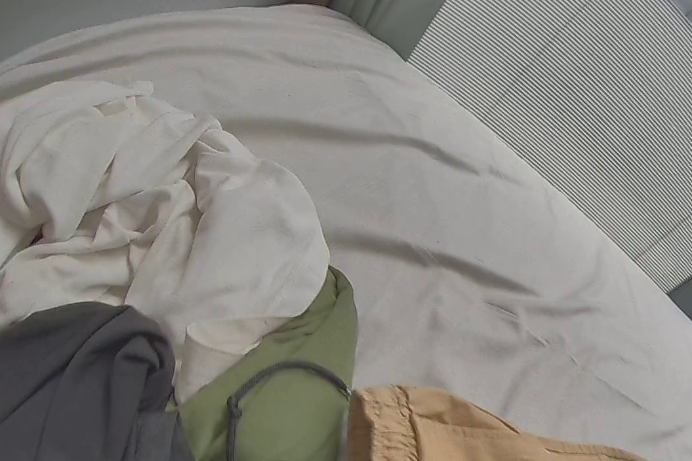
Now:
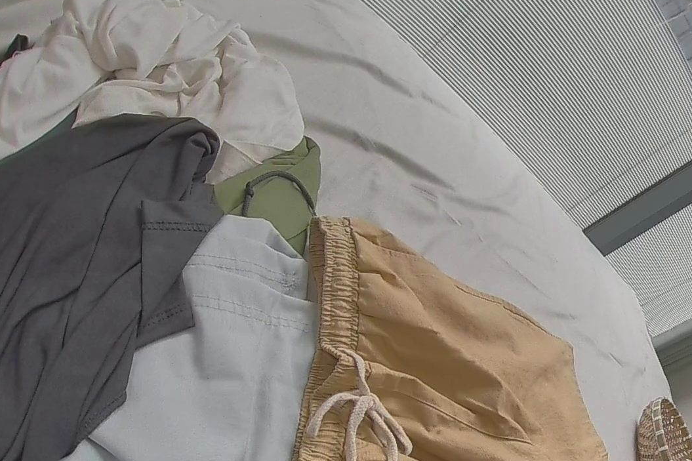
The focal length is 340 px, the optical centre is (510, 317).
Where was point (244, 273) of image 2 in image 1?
out of view
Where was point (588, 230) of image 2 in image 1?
[674, 293]
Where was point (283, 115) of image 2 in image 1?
[291, 252]
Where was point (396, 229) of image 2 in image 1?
[469, 383]
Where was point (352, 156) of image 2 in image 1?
[405, 280]
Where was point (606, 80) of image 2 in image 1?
[683, 130]
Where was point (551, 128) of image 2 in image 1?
[627, 188]
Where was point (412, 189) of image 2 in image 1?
[485, 310]
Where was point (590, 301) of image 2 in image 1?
[691, 395]
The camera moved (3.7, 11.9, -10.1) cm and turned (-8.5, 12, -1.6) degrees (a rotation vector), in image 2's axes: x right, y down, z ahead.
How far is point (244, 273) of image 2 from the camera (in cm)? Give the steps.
Same point in image 1: out of view, so can't triangulate
Depth by eye: about 18.9 cm
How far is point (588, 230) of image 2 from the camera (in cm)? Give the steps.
Same point in image 1: (674, 293)
Lens distortion: too large to triangulate
Depth by eye: about 157.3 cm
